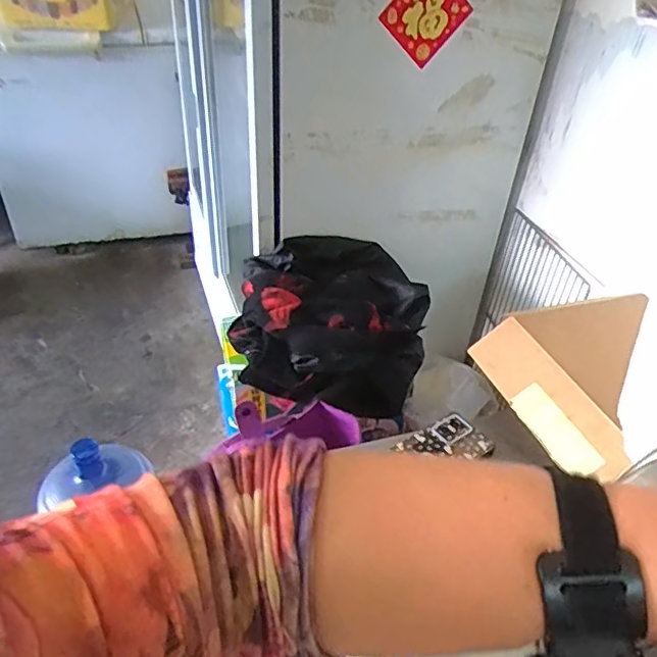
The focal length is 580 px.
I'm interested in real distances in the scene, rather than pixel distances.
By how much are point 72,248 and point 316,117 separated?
5.769ft

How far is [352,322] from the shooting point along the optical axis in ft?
3.41

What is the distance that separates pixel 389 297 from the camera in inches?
43.53

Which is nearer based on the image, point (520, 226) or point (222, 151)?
point (520, 226)

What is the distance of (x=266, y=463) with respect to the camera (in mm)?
247

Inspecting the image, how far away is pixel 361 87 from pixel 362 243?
30.9cm

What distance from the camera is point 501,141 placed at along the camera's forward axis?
3.815 ft

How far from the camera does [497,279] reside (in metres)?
1.38

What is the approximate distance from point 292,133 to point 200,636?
0.94 metres

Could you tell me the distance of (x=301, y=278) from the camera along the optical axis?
1157 millimetres

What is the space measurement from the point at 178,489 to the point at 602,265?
1.00m

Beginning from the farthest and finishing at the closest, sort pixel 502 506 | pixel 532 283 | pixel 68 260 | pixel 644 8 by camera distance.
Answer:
pixel 68 260
pixel 532 283
pixel 644 8
pixel 502 506

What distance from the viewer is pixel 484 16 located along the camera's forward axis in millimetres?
992

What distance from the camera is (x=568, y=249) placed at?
1.12 meters

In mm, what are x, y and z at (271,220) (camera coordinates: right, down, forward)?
(-109, -208, 1114)

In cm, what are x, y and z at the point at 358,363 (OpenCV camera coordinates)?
(5.3, 6.3, 102.5)

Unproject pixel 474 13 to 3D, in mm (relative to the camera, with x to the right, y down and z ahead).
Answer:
(249, -535, 980)

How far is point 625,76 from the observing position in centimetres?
96.4

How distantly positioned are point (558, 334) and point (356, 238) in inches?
18.98

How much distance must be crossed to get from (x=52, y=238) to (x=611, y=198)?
234.1cm

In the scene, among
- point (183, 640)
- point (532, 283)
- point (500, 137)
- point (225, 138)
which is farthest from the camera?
point (225, 138)

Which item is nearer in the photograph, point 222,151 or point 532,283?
point 532,283

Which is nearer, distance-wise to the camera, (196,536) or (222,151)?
(196,536)
